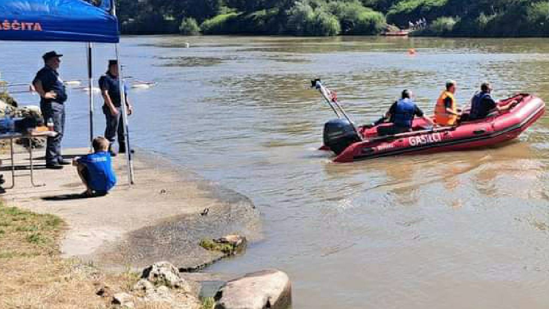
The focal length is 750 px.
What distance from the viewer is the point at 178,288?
550 cm

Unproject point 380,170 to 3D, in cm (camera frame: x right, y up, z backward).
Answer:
(153, -23, -1073)

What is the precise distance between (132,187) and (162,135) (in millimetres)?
5595

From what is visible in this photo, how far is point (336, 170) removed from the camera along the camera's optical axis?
10.8m

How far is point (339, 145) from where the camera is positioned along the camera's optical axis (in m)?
11.5

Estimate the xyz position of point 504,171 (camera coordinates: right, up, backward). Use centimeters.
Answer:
(329, -25, -1045)

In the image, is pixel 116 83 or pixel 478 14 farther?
pixel 478 14

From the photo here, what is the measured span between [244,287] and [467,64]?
25.8 metres

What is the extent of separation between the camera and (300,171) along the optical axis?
10.8 m

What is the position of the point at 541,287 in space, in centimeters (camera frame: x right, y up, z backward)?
(218, -109, -592)

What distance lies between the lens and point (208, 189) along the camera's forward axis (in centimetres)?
918

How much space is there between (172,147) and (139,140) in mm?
1141

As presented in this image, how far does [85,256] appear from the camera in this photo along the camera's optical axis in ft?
20.8

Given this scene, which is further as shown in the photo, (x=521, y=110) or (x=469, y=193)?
(x=521, y=110)

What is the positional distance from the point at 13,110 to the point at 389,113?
6.55m

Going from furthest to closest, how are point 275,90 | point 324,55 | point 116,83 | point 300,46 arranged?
point 300,46 > point 324,55 > point 275,90 > point 116,83

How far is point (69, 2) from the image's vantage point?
8.50 meters

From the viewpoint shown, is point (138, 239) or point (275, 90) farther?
point (275, 90)

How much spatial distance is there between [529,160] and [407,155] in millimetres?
1857

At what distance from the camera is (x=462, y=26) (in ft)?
195

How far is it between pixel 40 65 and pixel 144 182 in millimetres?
27176

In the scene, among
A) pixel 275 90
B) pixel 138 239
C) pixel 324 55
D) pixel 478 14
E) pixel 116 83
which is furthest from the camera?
pixel 478 14

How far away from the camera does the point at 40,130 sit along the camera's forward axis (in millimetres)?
9178
